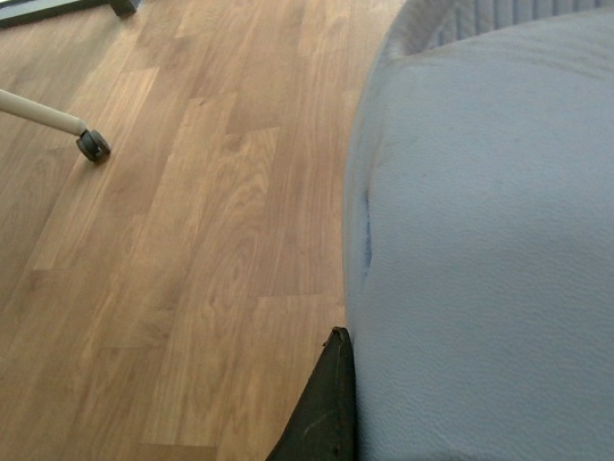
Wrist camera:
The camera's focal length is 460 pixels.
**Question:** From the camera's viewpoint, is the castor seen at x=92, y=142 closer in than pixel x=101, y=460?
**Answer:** no

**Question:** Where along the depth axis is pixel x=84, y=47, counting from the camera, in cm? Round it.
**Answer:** roughly 117 cm

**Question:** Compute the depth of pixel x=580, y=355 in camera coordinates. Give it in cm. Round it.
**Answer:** roughly 6 cm

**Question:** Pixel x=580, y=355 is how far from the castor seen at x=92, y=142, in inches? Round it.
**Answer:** roughly 36 in

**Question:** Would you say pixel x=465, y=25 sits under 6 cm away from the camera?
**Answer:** no

